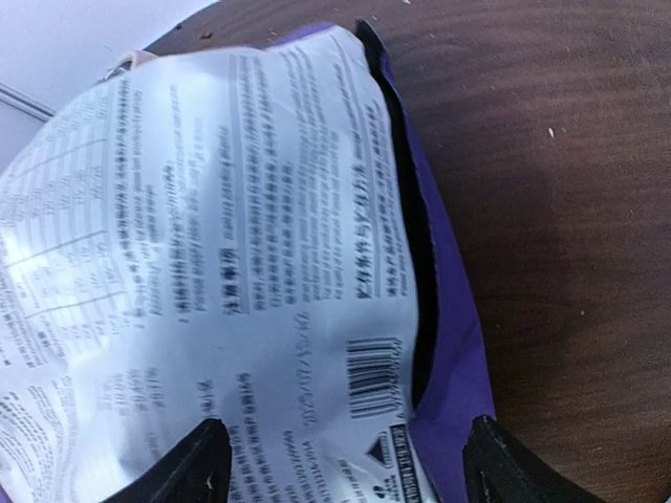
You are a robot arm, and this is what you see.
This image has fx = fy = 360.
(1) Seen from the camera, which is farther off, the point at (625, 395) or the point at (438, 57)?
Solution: The point at (438, 57).
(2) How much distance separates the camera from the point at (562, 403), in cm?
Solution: 14.7 cm.
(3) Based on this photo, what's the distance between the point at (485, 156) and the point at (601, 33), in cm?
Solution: 14.2 cm.
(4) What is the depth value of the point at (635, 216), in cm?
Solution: 14.9 cm.
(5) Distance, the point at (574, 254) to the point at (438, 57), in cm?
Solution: 16.2 cm.
